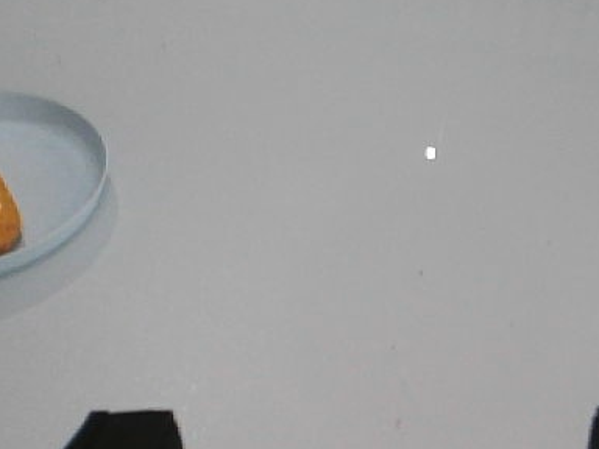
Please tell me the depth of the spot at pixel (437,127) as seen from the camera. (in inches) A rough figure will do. 25in
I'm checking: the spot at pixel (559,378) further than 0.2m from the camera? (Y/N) Y
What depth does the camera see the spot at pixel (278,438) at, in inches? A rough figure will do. 16in
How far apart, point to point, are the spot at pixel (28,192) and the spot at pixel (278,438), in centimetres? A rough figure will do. 26cm
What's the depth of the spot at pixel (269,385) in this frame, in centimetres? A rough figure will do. 43cm
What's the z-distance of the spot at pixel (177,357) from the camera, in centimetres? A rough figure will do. 45cm
